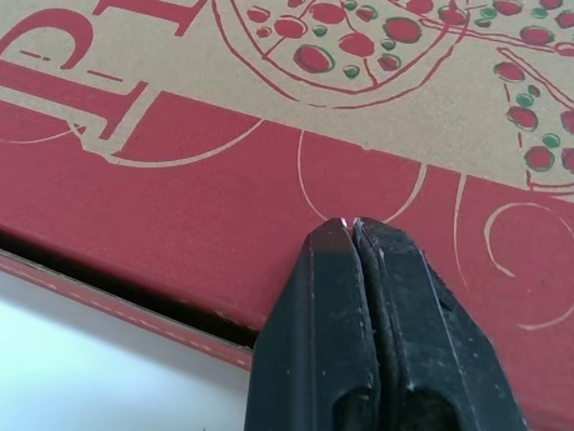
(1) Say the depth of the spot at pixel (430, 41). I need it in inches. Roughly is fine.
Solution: 5 in
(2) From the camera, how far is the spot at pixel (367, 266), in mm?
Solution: 78 mm
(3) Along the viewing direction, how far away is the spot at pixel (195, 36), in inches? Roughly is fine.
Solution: 6 in
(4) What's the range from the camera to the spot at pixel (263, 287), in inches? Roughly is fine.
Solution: 4 in
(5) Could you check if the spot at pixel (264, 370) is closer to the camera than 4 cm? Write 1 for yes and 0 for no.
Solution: 0
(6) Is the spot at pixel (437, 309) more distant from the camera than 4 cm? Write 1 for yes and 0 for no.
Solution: 1
